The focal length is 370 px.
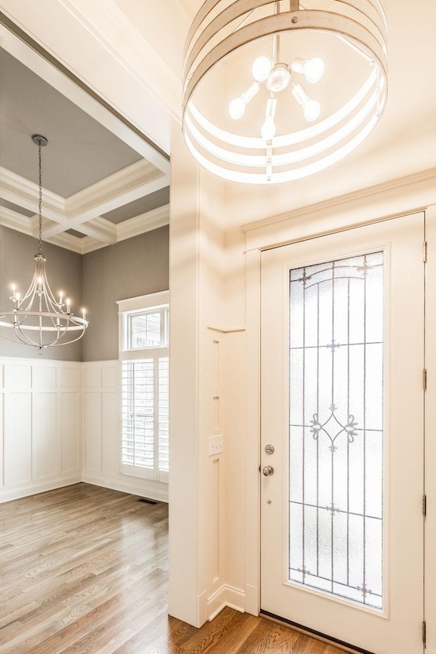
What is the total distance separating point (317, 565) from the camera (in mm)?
2066

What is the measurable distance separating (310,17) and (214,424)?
6.76 feet

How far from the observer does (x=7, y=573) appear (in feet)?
9.28

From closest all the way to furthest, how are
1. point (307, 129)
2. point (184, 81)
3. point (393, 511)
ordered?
point (184, 81)
point (307, 129)
point (393, 511)

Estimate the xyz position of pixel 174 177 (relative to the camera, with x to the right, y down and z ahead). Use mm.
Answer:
(-287, -988, 2508)

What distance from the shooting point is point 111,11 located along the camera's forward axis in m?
1.81

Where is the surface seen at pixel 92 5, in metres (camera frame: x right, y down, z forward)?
(-0.56, -1.43, 1.72)

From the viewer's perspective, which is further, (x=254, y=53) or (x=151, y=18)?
(x=254, y=53)

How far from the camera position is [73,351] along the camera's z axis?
5.56 m

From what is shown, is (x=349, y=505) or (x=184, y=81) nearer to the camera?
(x=184, y=81)

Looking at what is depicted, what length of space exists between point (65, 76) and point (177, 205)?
0.95 metres

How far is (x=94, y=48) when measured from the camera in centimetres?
179

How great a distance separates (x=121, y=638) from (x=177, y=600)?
0.36 meters

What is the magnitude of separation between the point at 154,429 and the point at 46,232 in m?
3.04

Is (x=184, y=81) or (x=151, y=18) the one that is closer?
(x=184, y=81)

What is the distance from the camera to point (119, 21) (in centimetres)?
186

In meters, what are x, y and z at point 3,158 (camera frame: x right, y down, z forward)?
(-2.11, -1.65, 3.74)

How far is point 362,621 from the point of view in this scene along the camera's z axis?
1.89 metres

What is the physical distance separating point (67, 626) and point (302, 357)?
2.18 metres

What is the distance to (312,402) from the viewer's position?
2.16 m

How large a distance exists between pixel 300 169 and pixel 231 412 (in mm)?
1581

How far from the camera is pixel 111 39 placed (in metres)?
1.81

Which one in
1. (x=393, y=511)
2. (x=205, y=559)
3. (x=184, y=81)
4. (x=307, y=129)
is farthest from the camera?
(x=205, y=559)
